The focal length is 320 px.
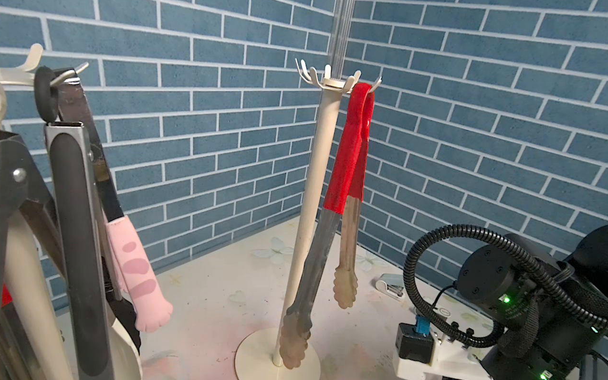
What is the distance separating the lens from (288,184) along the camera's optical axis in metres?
0.943

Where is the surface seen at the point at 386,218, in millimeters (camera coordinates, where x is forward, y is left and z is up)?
(899, -228, -81)

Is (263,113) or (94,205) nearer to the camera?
(94,205)

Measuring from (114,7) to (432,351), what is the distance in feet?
1.915

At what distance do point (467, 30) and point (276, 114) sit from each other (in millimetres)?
439

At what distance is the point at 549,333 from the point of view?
0.930ft

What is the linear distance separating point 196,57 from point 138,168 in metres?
0.216

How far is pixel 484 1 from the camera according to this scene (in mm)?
680

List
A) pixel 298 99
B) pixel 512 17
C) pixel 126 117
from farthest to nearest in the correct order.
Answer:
pixel 298 99 > pixel 512 17 > pixel 126 117

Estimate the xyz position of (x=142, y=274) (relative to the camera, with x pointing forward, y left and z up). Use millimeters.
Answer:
(217, 114, -56)

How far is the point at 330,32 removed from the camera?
0.864 meters

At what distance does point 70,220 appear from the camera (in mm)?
152

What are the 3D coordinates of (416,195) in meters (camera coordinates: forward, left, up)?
(0.835, -0.287, -0.018)

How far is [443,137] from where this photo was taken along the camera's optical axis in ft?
2.532

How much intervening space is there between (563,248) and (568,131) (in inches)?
8.54

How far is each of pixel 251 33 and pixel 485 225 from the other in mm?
644

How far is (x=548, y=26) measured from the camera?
626mm

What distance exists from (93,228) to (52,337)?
0.272ft

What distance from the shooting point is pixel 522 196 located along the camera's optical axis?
693mm

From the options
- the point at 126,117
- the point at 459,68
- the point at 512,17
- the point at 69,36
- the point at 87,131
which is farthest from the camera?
the point at 459,68

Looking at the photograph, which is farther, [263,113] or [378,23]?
[378,23]

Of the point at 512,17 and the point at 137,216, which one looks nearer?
the point at 137,216

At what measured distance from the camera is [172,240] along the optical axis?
0.686 meters
